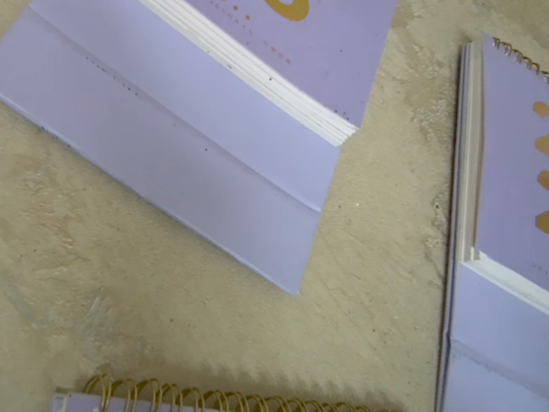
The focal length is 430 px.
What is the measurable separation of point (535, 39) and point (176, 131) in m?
0.295

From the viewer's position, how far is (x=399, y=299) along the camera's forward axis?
23.0 centimetres

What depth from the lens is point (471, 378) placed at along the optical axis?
0.237m

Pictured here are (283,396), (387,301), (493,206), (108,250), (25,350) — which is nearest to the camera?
(25,350)

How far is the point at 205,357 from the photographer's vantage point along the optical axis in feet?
0.542

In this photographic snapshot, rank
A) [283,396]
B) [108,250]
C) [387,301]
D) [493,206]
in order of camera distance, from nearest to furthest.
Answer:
[108,250]
[283,396]
[387,301]
[493,206]

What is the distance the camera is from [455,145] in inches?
11.22

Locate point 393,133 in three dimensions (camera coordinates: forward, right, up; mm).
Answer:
(258, 57, 36)

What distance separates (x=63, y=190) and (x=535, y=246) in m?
0.239

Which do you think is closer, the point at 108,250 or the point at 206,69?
the point at 108,250

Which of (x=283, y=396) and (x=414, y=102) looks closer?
(x=283, y=396)

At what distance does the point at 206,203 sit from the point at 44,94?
76 millimetres

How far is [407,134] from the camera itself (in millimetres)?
265

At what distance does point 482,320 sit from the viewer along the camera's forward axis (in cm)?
24.8

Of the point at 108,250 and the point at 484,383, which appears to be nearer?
the point at 108,250

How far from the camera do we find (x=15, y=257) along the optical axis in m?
0.131

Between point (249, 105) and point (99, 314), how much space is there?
10.8 cm

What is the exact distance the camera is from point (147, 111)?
170mm

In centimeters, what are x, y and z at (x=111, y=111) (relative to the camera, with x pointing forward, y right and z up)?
(16.0, -6.4, 3.5)

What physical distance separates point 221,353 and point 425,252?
124 millimetres

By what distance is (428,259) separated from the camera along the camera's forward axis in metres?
0.248

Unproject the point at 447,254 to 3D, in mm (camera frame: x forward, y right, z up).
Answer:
(257, 81, -22)

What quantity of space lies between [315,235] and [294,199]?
0.76 inches
